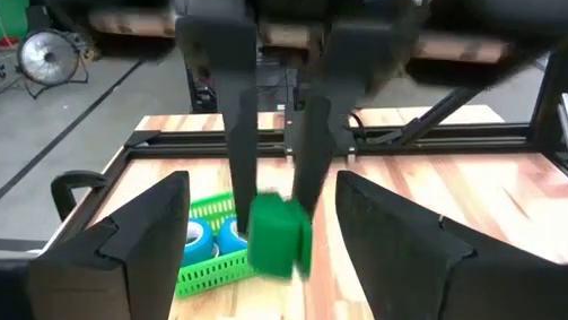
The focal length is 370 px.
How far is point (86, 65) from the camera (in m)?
4.381
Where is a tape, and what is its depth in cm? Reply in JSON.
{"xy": [227, 231], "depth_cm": 45.4}
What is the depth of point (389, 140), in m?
0.639
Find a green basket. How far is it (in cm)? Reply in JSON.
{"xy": [218, 271], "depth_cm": 41.9}
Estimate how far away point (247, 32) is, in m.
0.125
